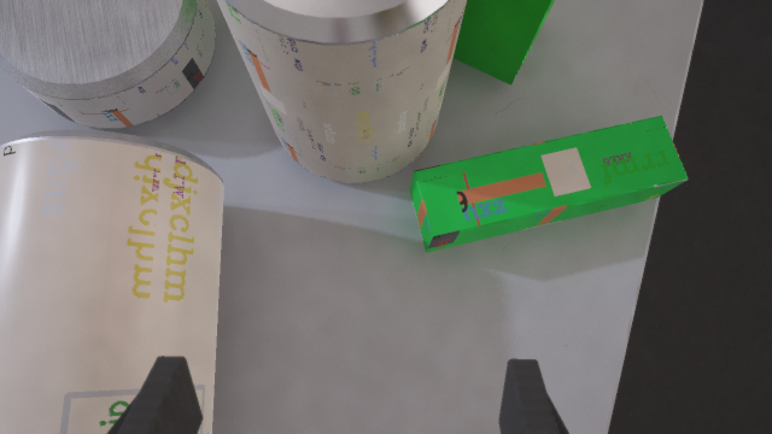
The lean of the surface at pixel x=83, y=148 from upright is 79°.
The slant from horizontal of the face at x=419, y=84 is 90°.
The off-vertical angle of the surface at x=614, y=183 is 90°.
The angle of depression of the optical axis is 74°.
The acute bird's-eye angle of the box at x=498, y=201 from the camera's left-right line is 14°.
